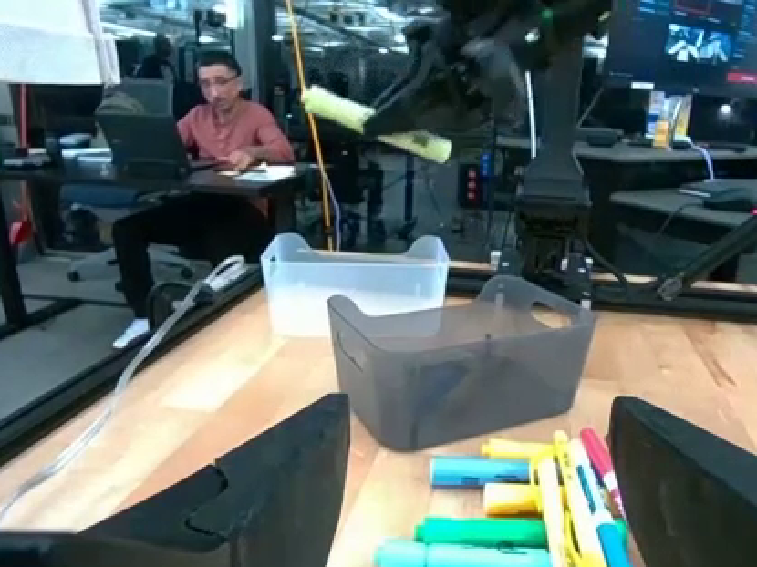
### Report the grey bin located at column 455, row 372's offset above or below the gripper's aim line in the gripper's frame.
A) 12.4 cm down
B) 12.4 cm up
A

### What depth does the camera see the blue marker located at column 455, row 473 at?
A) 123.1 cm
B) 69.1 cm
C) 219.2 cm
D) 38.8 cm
D

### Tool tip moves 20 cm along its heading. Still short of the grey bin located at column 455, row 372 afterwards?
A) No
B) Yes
B

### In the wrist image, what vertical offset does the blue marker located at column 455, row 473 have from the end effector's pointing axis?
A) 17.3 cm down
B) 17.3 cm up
A

